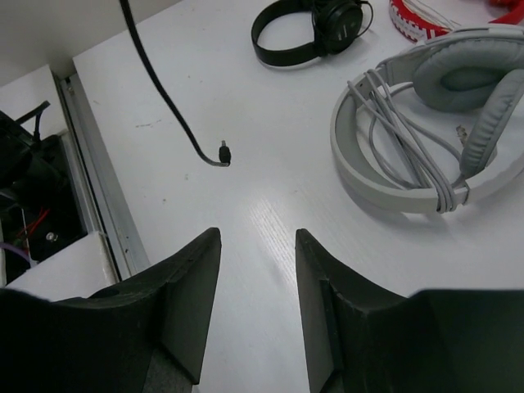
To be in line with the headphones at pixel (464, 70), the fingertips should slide 0.206m right.
